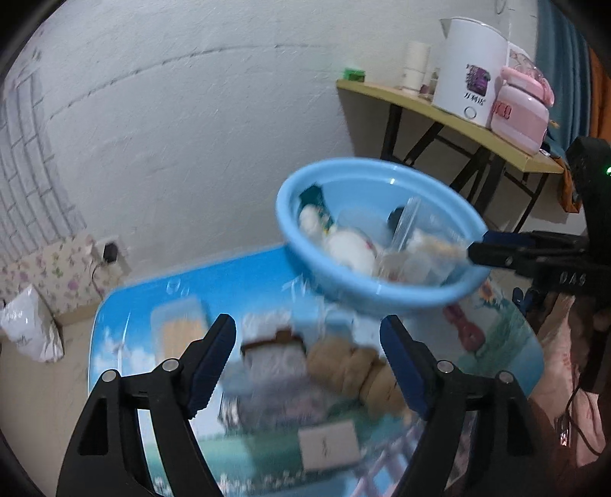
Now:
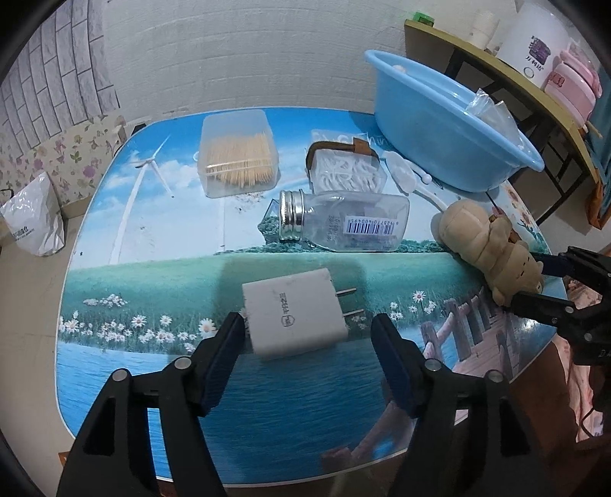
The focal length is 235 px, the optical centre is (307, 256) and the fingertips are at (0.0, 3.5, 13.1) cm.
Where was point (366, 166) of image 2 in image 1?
[290, 356]
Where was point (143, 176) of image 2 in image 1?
[121, 363]
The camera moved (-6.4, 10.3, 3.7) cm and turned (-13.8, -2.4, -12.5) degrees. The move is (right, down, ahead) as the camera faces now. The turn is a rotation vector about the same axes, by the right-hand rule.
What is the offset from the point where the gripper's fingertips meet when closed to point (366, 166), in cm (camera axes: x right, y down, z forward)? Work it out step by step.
Match in image 1: (290, 356)
Lens distortion: too large to triangulate
Estimated depth ≈ 16.6 cm
Right of the camera ≈ 4.4 cm
Down from the camera ≈ -6.8 cm
Offset = (right, down, depth) - fingertips = (4.4, -6.8, 16.6) - (0.0, 3.5, 13.1) = (4.4, -10.3, 3.5) cm
Would closing now pinch that exact spot? no
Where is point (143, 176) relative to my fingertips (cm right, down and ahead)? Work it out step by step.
Match in image 1: (121, 363)
Lens distortion: too large to triangulate
Estimated depth ≈ 17.4 cm
Right of the camera ≈ -15.7 cm
Down from the camera ≈ -7.6 cm
Offset = (right, down, depth) - fingertips = (-15.7, -7.6, 17.4) - (0.0, 3.5, 13.1) = (-15.7, -11.1, 4.3) cm
Would closing now pinch that exact spot? no
